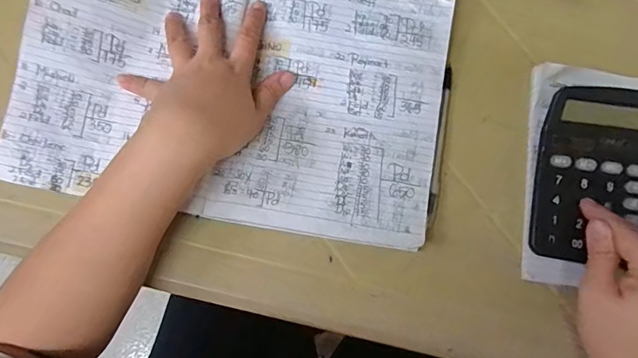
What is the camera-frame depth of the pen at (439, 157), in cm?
40.4
